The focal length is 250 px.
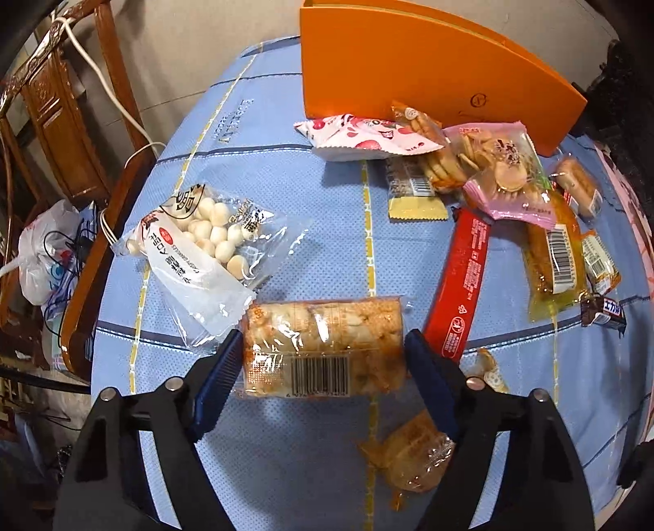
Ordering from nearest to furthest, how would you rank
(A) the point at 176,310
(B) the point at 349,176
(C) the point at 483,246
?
(A) the point at 176,310 < (C) the point at 483,246 < (B) the point at 349,176

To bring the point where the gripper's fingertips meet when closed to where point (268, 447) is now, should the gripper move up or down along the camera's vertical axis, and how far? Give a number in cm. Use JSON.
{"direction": "down", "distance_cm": 6.5}

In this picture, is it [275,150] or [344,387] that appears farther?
[275,150]

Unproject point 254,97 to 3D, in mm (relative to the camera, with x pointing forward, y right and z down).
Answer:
(237, -82, -203)

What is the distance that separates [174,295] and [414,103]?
9.62 inches

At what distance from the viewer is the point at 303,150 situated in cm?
19.5

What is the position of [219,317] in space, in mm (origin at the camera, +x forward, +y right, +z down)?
(106, -48, 22)

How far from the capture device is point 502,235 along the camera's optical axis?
0.164 metres

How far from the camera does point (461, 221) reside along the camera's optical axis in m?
0.154

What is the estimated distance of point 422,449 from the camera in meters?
0.093

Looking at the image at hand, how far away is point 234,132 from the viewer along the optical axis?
0.208 metres

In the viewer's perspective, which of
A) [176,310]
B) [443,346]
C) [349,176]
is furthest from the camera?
[349,176]

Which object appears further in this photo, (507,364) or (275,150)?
(275,150)

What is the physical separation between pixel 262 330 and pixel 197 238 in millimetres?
62

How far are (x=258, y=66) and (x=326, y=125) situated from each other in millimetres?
234

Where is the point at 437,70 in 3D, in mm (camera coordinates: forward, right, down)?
(149, 98, -172)

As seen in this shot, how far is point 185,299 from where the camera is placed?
4.07 inches

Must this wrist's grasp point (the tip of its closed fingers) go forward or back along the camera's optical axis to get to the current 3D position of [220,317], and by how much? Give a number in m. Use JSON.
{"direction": "back", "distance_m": 0.024}

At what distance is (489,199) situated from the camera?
143 millimetres

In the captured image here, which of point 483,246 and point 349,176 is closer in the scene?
point 483,246

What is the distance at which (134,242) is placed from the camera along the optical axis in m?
0.120

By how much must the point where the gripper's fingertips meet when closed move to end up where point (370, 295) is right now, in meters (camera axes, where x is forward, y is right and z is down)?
(0.017, 0.028, -0.019)

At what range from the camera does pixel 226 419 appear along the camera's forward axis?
118 millimetres

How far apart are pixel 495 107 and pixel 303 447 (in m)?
0.327

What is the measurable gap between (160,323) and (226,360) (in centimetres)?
8.6

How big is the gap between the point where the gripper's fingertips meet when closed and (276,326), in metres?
0.030

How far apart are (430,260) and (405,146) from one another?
0.083 meters
